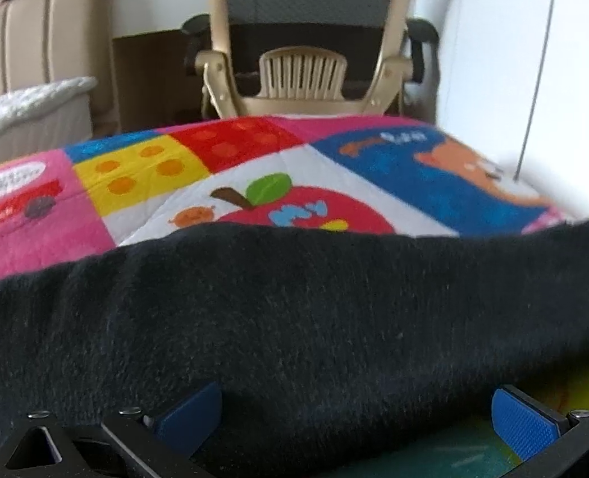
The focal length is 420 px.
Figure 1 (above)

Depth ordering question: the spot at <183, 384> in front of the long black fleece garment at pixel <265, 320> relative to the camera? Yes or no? yes
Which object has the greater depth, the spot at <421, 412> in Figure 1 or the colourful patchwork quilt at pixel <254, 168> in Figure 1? the colourful patchwork quilt at pixel <254, 168> in Figure 1
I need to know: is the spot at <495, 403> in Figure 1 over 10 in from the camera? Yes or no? no
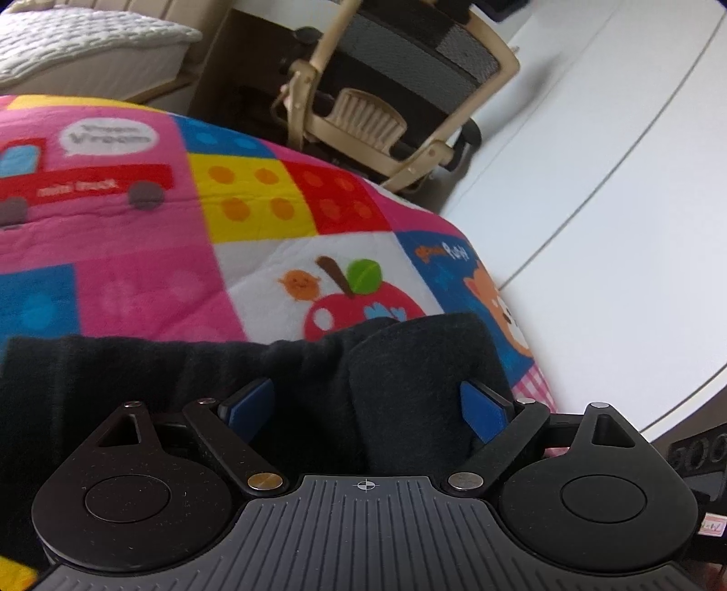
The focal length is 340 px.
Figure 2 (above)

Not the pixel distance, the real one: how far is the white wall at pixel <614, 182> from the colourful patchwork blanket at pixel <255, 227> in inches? 21.4 in
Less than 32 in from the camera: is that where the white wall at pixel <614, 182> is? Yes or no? yes
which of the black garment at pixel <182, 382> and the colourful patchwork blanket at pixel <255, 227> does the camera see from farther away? the colourful patchwork blanket
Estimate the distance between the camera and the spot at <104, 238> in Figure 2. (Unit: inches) 6.2 in
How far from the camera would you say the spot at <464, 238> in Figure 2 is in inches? 18.3 in
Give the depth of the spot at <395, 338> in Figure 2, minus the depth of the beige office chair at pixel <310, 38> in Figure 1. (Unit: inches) -29.2 in
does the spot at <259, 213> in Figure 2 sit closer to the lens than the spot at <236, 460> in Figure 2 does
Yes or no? no
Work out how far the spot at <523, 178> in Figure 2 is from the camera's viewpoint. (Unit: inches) 25.7 in
